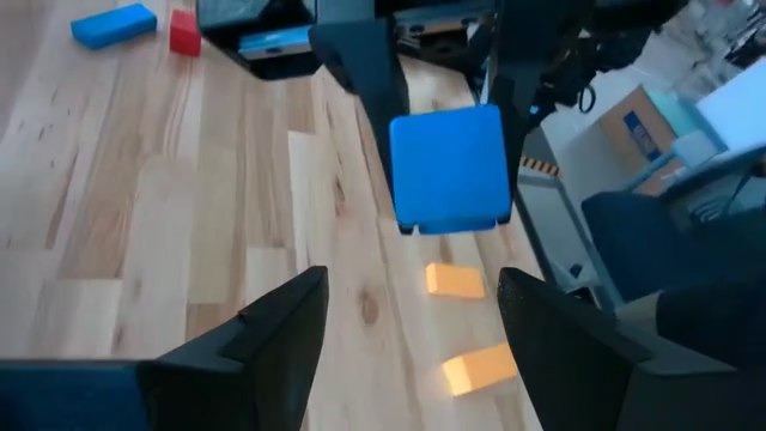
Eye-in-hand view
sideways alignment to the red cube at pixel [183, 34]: left by 22.1cm
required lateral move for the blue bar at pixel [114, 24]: left
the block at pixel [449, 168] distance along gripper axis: 0.7cm
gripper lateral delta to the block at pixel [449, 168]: right by 0.7cm
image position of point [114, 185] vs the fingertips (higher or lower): higher
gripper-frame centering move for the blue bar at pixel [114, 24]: left by 27.7cm, then up by 10.6cm
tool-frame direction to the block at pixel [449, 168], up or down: up
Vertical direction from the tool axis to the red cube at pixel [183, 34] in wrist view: up
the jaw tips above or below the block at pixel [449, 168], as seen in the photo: below
